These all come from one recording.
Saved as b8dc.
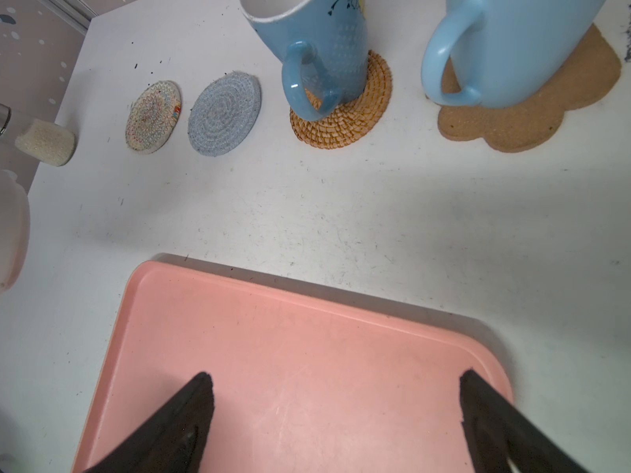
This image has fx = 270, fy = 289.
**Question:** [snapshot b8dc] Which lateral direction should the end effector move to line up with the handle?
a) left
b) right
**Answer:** b

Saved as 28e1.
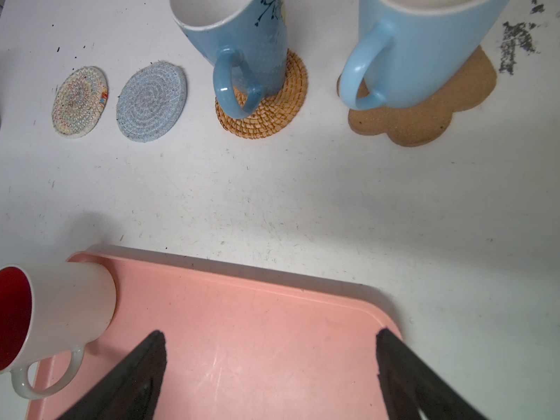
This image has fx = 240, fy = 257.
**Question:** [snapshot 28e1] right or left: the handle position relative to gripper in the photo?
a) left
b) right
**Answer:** a

